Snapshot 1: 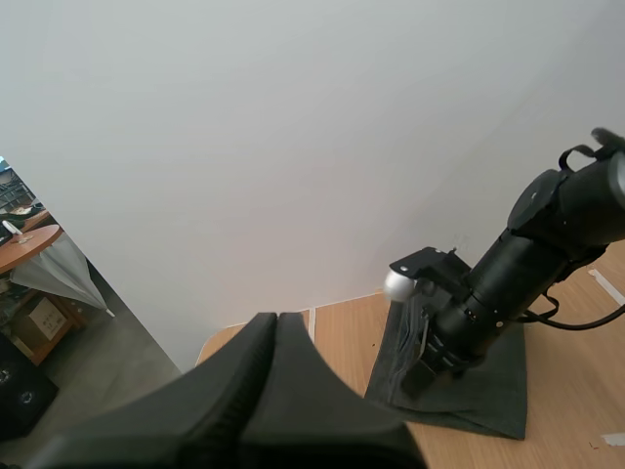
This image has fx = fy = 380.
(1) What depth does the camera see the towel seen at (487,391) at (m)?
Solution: Maybe 0.448 metres.
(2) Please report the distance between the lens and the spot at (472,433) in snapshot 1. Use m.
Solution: 0.422 metres or so.
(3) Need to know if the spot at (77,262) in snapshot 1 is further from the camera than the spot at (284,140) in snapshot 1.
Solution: Yep
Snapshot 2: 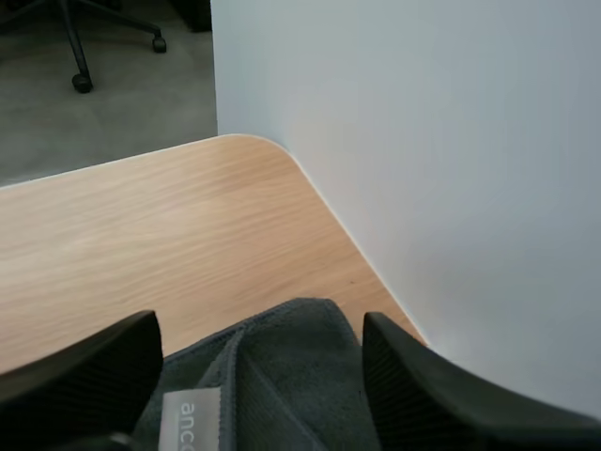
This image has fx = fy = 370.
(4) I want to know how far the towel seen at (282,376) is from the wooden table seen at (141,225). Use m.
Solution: About 0.129 metres, straight-line.
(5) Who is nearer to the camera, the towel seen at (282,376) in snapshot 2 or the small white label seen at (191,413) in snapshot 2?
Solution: The small white label is the nearer one.
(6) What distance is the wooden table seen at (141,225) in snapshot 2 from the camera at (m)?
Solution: Estimated at 0.232 metres.
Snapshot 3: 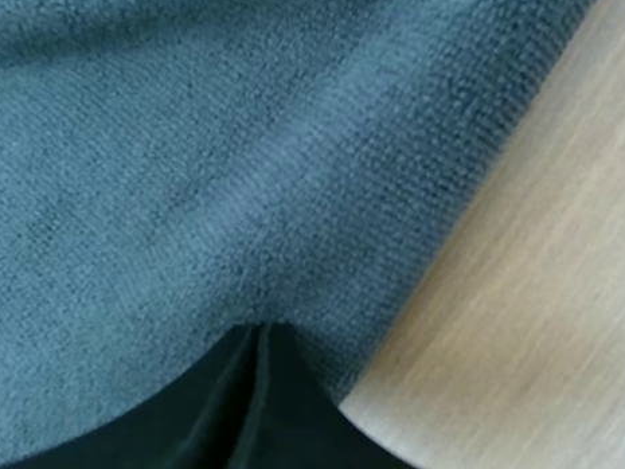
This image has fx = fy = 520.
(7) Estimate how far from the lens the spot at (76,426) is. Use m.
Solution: It's about 0.135 metres away.
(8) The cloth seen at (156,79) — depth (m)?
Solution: The cloth seen at (156,79) sits about 0.128 metres away.
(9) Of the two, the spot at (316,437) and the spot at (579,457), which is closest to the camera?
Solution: The spot at (316,437), I think.
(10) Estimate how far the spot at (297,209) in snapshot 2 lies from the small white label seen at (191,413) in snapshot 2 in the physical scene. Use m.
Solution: Approximately 0.145 metres.
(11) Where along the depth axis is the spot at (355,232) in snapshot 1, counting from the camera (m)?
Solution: The depth is 0.611 metres.
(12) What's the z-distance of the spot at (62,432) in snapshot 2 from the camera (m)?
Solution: I'd say 0.071 metres.
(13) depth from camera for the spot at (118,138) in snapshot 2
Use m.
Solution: Around 1.246 metres.
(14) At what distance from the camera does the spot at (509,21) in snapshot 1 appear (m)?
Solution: About 0.442 metres from the camera.
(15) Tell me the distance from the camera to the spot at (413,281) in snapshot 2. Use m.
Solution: Looks like 0.210 metres.
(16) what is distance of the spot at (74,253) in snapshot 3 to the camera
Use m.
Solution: The camera is 0.138 metres from the spot at (74,253) in snapshot 3.
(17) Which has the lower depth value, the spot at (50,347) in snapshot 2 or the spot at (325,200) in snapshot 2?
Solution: The nearer one is the spot at (50,347) in snapshot 2.
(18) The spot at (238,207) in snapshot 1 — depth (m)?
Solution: Close to 0.593 metres.
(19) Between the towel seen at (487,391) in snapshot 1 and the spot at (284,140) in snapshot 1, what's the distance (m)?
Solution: They're about 0.412 metres apart.
